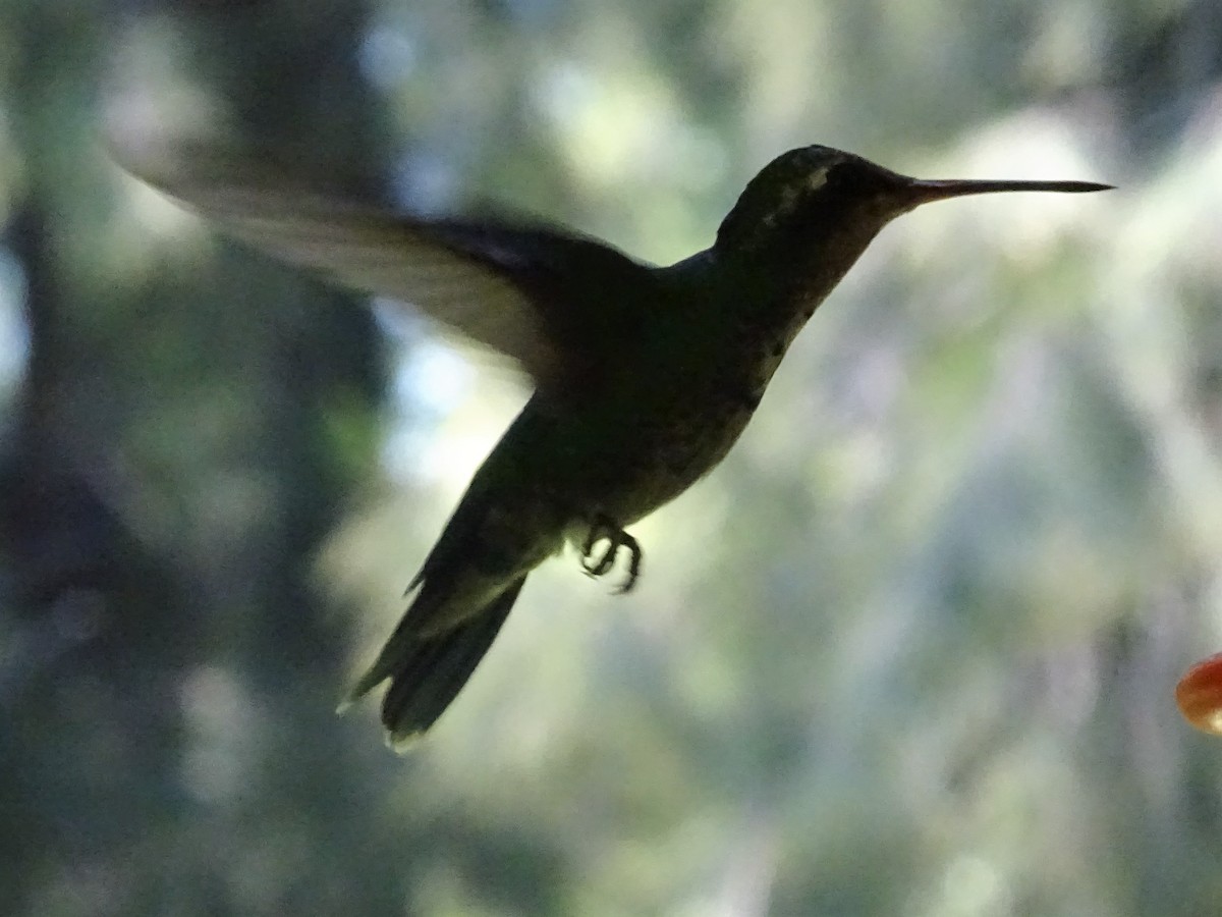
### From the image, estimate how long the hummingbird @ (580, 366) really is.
0.092 m

